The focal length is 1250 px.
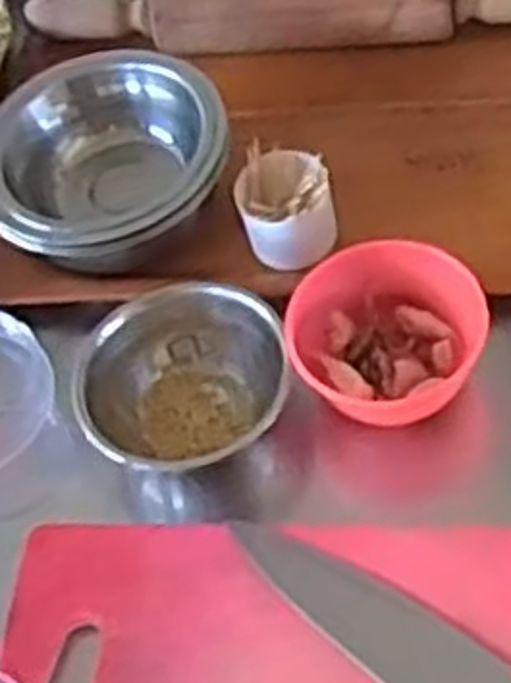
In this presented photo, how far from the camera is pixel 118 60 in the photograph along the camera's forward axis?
73.5cm

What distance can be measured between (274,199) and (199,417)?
131 mm

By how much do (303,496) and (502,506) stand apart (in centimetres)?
75.9

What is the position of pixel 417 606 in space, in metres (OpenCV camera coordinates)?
(0.077, 0.125, 0.603)

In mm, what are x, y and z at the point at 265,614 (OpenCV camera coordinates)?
(6, 130, 616)

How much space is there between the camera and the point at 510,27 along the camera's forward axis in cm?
81.0

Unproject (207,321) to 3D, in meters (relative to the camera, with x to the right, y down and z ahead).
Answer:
(-0.025, -0.011, 0.676)

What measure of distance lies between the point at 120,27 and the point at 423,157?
0.228m

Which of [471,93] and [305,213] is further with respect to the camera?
[471,93]

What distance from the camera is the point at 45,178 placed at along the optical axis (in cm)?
74.6

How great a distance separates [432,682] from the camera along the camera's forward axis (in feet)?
1.898

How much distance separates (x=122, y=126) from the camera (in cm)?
75.3

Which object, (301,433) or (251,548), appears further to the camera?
(301,433)

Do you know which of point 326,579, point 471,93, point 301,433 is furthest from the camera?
point 471,93

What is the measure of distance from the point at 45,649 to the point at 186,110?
0.315 metres

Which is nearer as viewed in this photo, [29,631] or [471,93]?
[29,631]

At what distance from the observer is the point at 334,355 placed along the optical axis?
0.695 meters

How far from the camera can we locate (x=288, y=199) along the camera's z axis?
72.0 centimetres

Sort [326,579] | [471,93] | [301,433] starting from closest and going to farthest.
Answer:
[326,579]
[301,433]
[471,93]

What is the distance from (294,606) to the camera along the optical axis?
61.5 cm

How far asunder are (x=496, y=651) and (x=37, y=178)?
37.1cm

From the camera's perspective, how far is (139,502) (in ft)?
2.359

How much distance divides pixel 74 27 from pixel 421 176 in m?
0.260
